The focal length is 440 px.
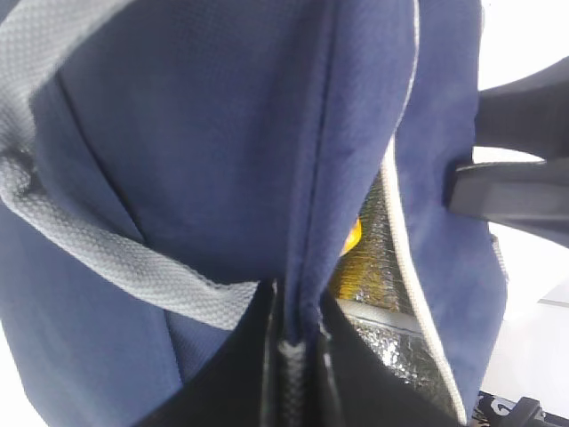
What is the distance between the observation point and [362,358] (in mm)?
80

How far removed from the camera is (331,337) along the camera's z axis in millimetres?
87

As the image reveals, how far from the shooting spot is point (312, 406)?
9.2 centimetres

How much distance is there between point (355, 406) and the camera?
6.5 cm

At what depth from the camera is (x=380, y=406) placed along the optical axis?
65mm

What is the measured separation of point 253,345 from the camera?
0.277 feet

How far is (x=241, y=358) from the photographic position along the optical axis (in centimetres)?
8.0

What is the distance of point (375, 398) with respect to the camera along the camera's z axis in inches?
2.66

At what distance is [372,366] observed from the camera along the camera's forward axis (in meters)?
0.078
